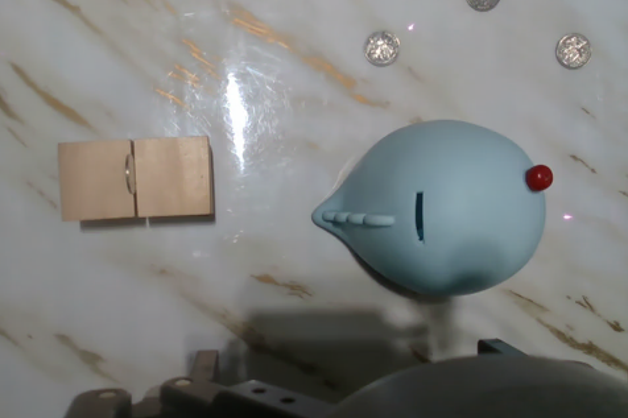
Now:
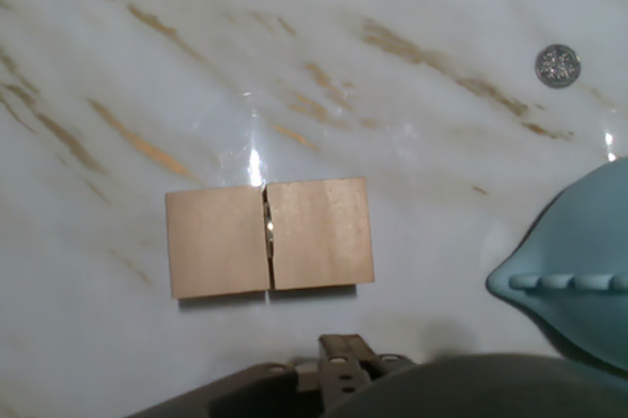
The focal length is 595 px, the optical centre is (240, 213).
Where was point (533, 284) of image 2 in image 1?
[332, 218]
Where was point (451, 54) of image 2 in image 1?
[299, 35]
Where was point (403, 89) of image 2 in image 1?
[259, 62]
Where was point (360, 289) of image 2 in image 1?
[218, 218]
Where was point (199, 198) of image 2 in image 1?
[83, 148]
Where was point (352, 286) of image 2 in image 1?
[212, 216]
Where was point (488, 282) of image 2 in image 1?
[312, 216]
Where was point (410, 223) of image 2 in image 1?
[258, 169]
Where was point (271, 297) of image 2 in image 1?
[150, 222]
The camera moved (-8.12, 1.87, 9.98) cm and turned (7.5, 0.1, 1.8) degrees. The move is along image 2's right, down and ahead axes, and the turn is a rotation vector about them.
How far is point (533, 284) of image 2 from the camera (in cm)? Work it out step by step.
In image 1: (332, 218)
Lens distortion: small
With the camera's turn undone = (332, 218) rotated by (-7.5, -0.1, -1.8) degrees = (333, 293)
Disparity in x = 333 - 533 = -200 px
Pixels from centre = 333 - 240 = 93 px
Depth = (focal length * move right - pixels from centre * move ahead) / disparity = (595 * (-8.12) - 93 * 9.98) / (-200) = (-4831.4 - 928.14) / (-200) = -5759.54 / (-200) = 28.8 cm
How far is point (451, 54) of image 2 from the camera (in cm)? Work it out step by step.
In image 1: (299, 35)
Lens distortion: small
With the camera's turn undone = (299, 35) rotated by (-7.5, -0.1, -1.8) degrees = (292, 115)
Disparity in x = 292 - 451 = -159 px
Pixels from centre = 292 - 240 = 52 px
Depth = (focal length * move right - pixels from centre * move ahead) / disparity = (595 * (-8.12) - 52 * 9.98) / (-159) = (-4831.4 - 518.96) / (-159) = -5350.36 / (-159) = 33.7 cm
